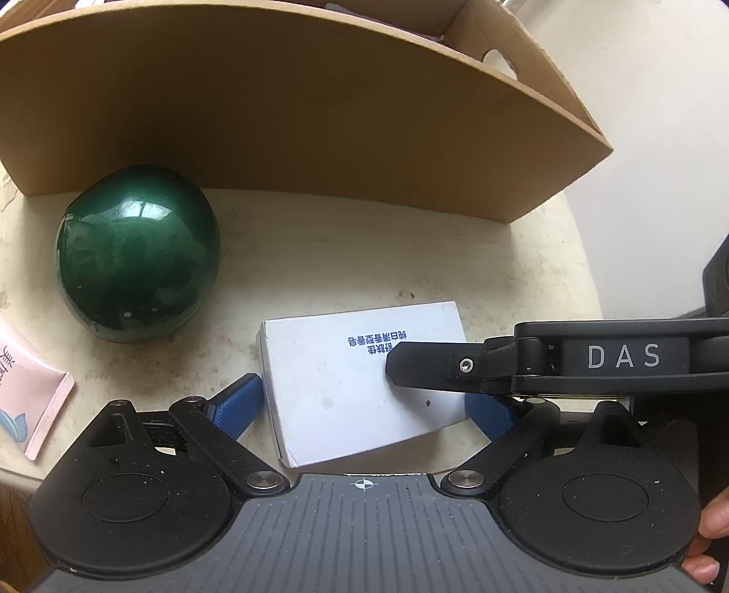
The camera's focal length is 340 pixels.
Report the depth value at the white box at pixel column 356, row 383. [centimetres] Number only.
13.3
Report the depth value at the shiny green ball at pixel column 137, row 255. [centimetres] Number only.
9.8
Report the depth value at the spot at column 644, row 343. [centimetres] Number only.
6.2
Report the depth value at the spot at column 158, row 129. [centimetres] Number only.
11.9
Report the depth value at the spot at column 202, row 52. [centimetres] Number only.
8.7
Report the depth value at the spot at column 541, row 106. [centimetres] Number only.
12.8
